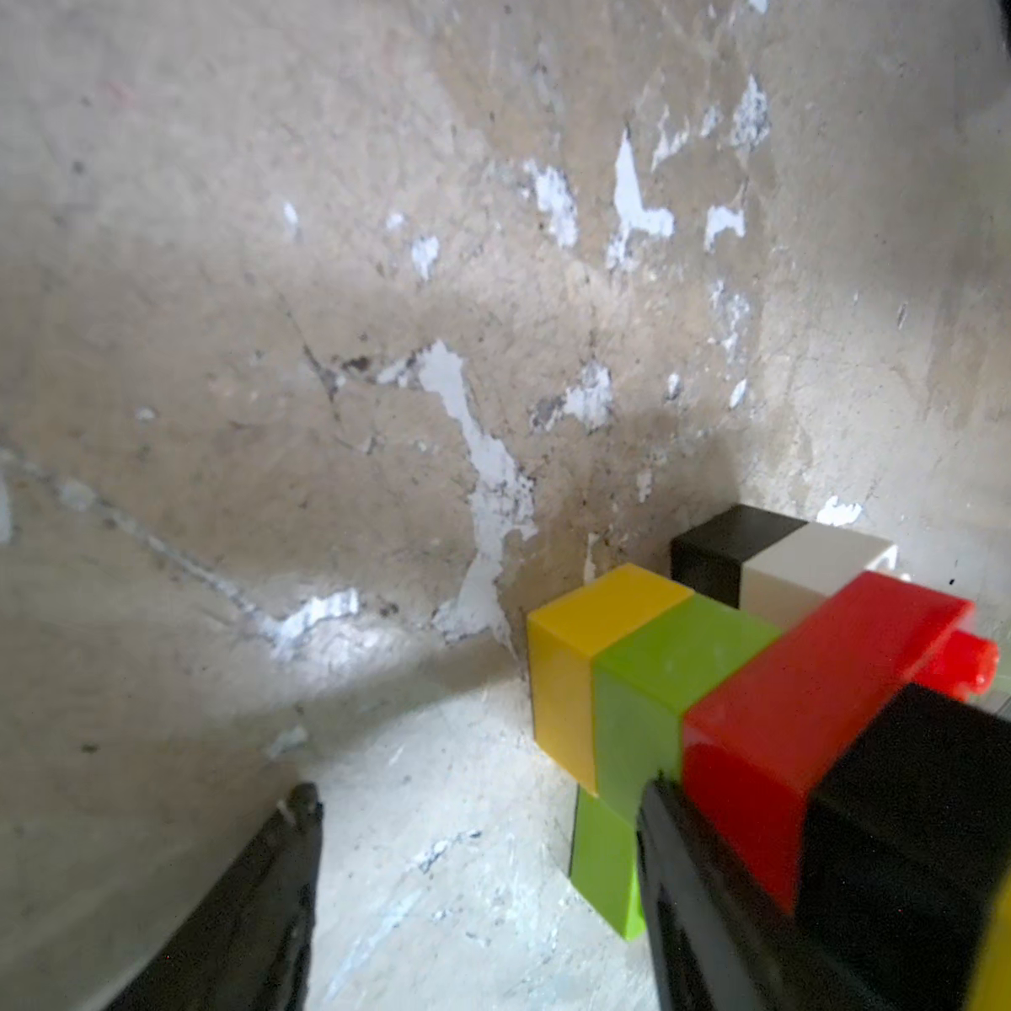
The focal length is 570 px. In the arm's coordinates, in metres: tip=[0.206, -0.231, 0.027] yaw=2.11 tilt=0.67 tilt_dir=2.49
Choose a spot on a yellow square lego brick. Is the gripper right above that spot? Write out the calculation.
Yellow square lego brick: pixel (580, 623)
Going straight down, the gripper lands at: (433, 751)
Gap right in the image ≈ 0.028 m
Gap up in the image ≈ 0.022 m
Image right, in the arm's axes = (cos(yaw), sin(yaw)) = (cos(2.11), sin(2.11)) = (-0.513, 0.858)
Image up, in the arm's axes = (-sin(yaw), cos(yaw)) = (-0.858, -0.513)
Move = gap right × image right + gap up × image up = 0.028 × (-0.513, 0.858) + 0.022 × (-0.858, -0.513) = (-0.033, 0.013) m
Target = tip + move = (0.206, -0.231) + (-0.033, 0.013) = (0.173, -0.218) m
Length of the move = √((-0.033)² + 0.013²) = 0.035 m
Lined up (within 0.02 m)? 0.035 ≥ 0.02, so no
